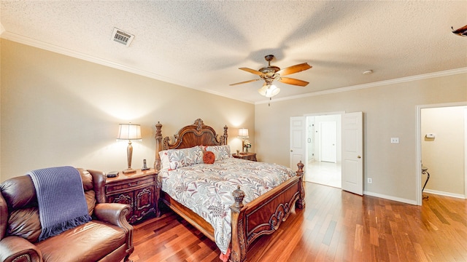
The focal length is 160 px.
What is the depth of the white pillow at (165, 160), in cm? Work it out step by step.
Endpoints: (163, 150), (165, 169)
Physical size ≈ 38.2 cm
Size in pixels = √((165 − 163)² + (169 − 150)²) = 19 px
Distance = focal length × physical size / size in pixels = 160 × 38.2 / 19 = 321.7 cm
